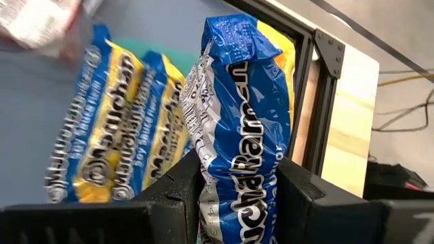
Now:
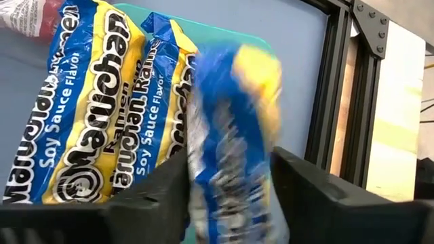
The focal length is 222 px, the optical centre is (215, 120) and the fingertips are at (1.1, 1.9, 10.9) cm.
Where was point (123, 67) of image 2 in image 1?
[128, 90]
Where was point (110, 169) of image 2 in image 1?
[114, 161]
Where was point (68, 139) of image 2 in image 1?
[89, 140]
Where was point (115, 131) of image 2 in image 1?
[122, 135]
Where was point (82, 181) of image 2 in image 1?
[97, 169]
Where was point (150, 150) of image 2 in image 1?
[145, 149]
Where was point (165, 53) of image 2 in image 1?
[158, 79]
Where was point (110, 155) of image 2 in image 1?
[115, 151]
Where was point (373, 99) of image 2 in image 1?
[329, 112]
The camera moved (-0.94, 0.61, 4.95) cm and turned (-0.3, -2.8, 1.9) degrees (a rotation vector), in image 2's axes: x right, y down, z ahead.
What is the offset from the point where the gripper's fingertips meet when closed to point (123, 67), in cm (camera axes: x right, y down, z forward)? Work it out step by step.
Same point in image 1: (128, 90)
Lens distortion: small
With the camera's turn undone = (128, 90) rotated by (0.3, 2.8, -1.9) degrees = (139, 92)
Parallax in y = 92 - 67 = 25 px
Pixels from centre = 92 - 120 = -28 px
Depth = (focal length * move down - pixels from centre * move ahead) / parallax = (222 * 0.61 - (-28) * 4.95) / 25 = (135.42 - (-138.6)) / 25 = 274.02 / 25 = 11.0 cm
Right of the camera = (x - centre x) * depth / focal length = (123 - 215) * 11.0 / 222 = -4.6 cm
Down from the camera = (y - centre y) * depth / focal length = (67 - 120) * 11.0 / 222 = -2.6 cm
From the fingertips = (right, down, depth) - fingertips = (-4.6, -2.6, 11.0) - (1.1, 1.9, 10.9) = (-5.7, -4.5, 0.1) cm
Would the fingertips close on that exact spot? no
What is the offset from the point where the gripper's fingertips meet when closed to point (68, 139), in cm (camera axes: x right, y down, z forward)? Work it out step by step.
Same point in image 1: (89, 140)
Lens distortion: small
With the camera's turn undone = (89, 140) rotated by (0.3, 2.8, -1.9) degrees = (104, 142)
Parallax in x = 104 - 68 = 36 px
Pixels from centre = 104 - 215 = -111 px
Depth = (focal length * move right - pixels from centre * move ahead) / parallax = (222 * (-0.94) - (-111) * 4.95) / 36 = (-208.68 - (-549.45)) / 36 = 340.77 / 36 = 9.5 cm
Right of the camera ~ -6.4 cm
Down from the camera ~ 0.8 cm
From the fingertips = (right, down, depth) - fingertips = (-6.4, 0.8, 9.5) - (1.1, 1.9, 10.9) = (-7.5, -1.1, -1.4) cm
Would the fingertips close on that exact spot? no
